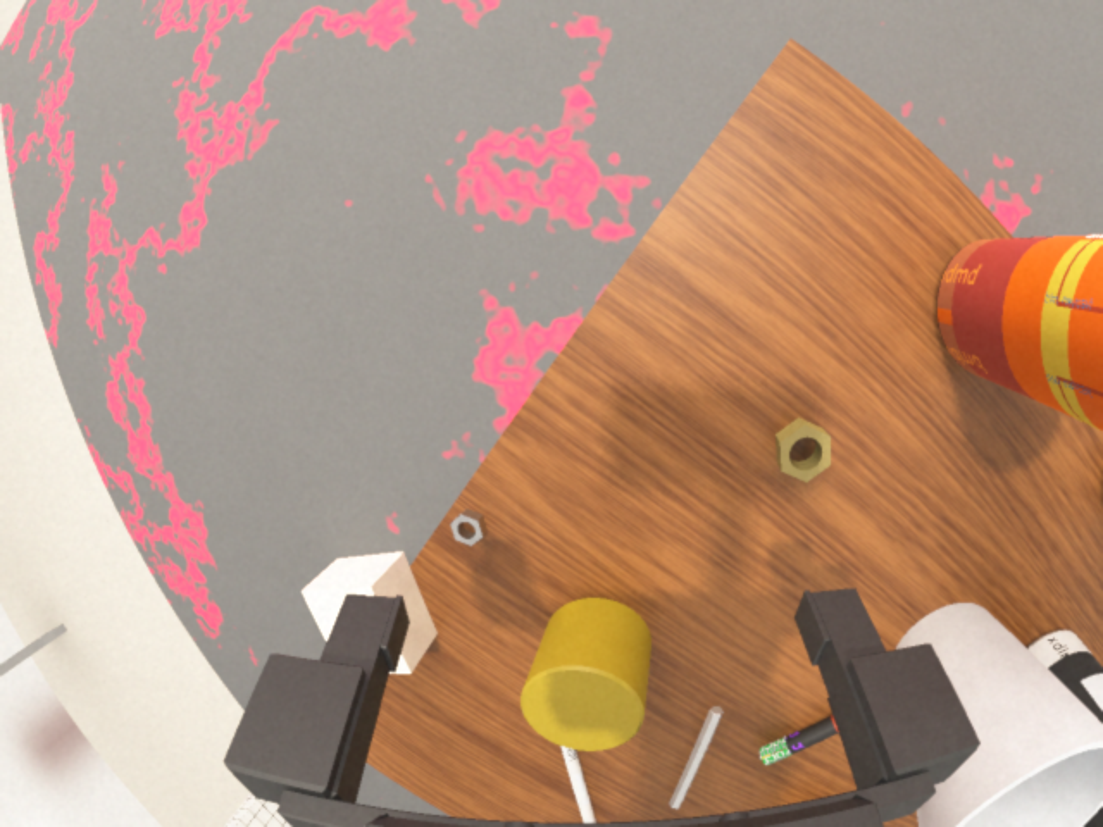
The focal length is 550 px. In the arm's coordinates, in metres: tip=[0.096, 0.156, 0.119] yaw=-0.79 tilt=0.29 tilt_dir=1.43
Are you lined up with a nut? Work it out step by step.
Nut: at (809, 464)
Going straight down, the gripper lands at: (633, 484)
Error right in the image: about 0.067 m
Error up in the image: about 0.014 m
Image right, in the arm's axes = (cos(yaw), sin(yaw)) = (cos(-0.79), sin(-0.79)) = (0.704, -0.710)
Image up, in the arm's axes = (-sin(yaw), cos(yaw)) = (0.710, 0.704)
Move = error right * image right + error up * image up = 0.067 * (0.704, -0.710) + 0.014 * (0.710, 0.704) = (0.057, -0.038) m
New position = tip + move = (0.096, 0.156) + (0.057, -0.038) = (0.153, 0.118) m
Length of the move = sqrt(0.057^2 + (-0.038)^2) = 0.069 m
Lined up (within 0.02 m)? 0.069 >= 0.02, so no
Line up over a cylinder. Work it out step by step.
Cylinder: at (590, 676)
Going straight down, the gripper lands at: (633, 484)
Error right in the image: about -0.008 m
Error up in the image: about -0.057 m
Image right, in the arm's axes = (cos(yaw), sin(yaw)) = (cos(-0.79), sin(-0.79)) = (0.704, -0.710)
Image up, in the arm's axes = (-sin(yaw), cos(yaw)) = (0.710, 0.704)
Move = error right * image right + error up * image up = -0.008 * (0.704, -0.710) + (-0.057) * (0.710, 0.704) = (-0.046, -0.034) m
New position = tip + move = (0.096, 0.156) + (-0.046, -0.034) = (0.050, 0.122) m
Length of the move = sqrt((-0.046)^2 + (-0.034)^2) = 0.057 m
Already lined up (within 0.02 m)? 0.057 >= 0.02, so no
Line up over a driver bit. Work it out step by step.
Driver bit: at (697, 755)
Going straight down, the gripper lands at: (633, 484)
Error right in the image: about 0.043 m
Error up in the image: about -0.147 m
Image right, in the arm's axes = (cos(yaw), sin(yaw)) = (cos(-0.79), sin(-0.79)) = (0.704, -0.710)
Image up, in the arm's axes = (-sin(yaw), cos(yaw)) = (0.710, 0.704)
Move = error right * image right + error up * image up = 0.043 * (0.704, -0.710) + (-0.147) * (0.710, 0.704) = (-0.074, -0.134) m
New position = tip + move = (0.096, 0.156) + (-0.074, -0.134) = (0.022, 0.022) m
Length of the move = sqrt((-0.074)^2 + (-0.134)^2) = 0.153 m
Already lined up (within 0.02 m)? 0.153 >= 0.02, so no
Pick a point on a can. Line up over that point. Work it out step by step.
Can: at (1029, 319)
Going straight down, the gripper lands at: (633, 484)
Error right in the image: about 0.113 m
Error up in the image: about 0.078 m
Image right, in the arm's axes = (cos(yaw), sin(yaw)) = (cos(-0.79), sin(-0.79)) = (0.704, -0.710)
Image up, in the arm's axes = (-sin(yaw), cos(yaw)) = (0.710, 0.704)
Move = error right * image right + error up * image up = 0.113 * (0.704, -0.710) + 0.078 * (0.710, 0.704) = (0.135, -0.025) m
New position = tip + move = (0.096, 0.156) + (0.135, -0.025) = (0.231, 0.131) m
Length of the move = sqrt(0.135^2 + (-0.025)^2) = 0.137 m
Already lined up (within 0.02 m)? 0.137 >= 0.02, so no
